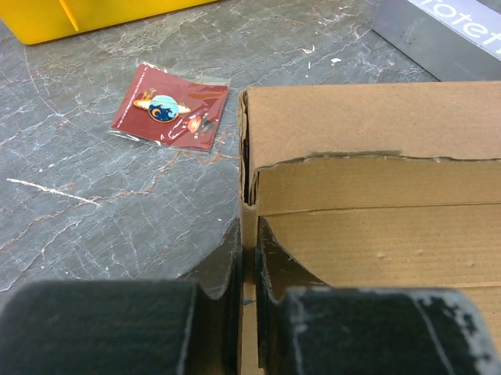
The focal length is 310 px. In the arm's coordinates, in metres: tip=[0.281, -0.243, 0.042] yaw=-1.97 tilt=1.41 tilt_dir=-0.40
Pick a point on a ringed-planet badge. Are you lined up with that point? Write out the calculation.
Ringed-planet badge: pixel (168, 107)
Going straight down, the gripper lands at: (250, 228)
Gap right in the picture ≈ -0.060 m
Gap up in the picture ≈ 0.103 m
Picture right, in the arm's axes = (cos(yaw), sin(yaw)) = (cos(-1.97), sin(-1.97)) = (-0.389, -0.921)
Picture up, in the arm's axes = (-sin(yaw), cos(yaw)) = (0.921, -0.389)
Move = gap right · picture right + gap up · picture up = -0.060 · (-0.389, -0.921) + 0.103 · (0.921, -0.389) = (0.118, 0.015) m
New position = tip + move = (0.281, -0.243) + (0.118, 0.015) = (0.399, -0.228) m
Length of the move = √(0.118² + 0.015²) = 0.119 m
Lined up (within 0.02 m)? 0.119 ≥ 0.02, so no
